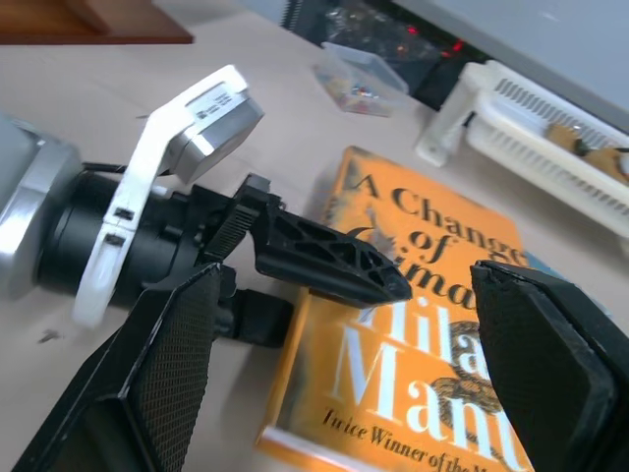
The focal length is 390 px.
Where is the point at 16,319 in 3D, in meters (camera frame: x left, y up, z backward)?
(0.131, -0.037, -0.174)

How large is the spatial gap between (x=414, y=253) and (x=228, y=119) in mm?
143

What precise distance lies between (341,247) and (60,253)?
0.11 m

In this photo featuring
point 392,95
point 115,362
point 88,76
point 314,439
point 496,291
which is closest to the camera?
point 115,362

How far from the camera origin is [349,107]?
50.4cm

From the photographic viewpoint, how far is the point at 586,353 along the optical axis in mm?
62

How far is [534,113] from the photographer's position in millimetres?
586

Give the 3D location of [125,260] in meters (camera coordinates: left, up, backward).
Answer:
(0.069, -0.009, -0.147)

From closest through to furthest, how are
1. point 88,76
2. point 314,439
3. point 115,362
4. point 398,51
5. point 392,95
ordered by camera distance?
point 115,362 → point 314,439 → point 88,76 → point 392,95 → point 398,51

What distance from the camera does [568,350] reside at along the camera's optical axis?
0.06 meters

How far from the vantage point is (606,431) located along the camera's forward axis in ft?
0.19

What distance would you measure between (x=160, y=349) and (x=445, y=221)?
0.26 m

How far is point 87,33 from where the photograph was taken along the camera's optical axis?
38.0 centimetres

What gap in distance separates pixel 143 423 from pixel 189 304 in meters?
0.03

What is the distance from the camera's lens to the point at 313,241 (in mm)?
172

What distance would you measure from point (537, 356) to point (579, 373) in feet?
0.04

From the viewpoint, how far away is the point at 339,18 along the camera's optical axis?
924 mm

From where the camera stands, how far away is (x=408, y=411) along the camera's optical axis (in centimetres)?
16.8

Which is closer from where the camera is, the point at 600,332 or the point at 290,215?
the point at 600,332

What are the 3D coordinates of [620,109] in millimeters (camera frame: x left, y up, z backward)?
(-547, 221, -674)

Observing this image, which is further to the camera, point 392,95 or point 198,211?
point 392,95

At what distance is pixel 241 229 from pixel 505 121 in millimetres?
357

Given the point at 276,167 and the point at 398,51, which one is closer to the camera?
the point at 276,167
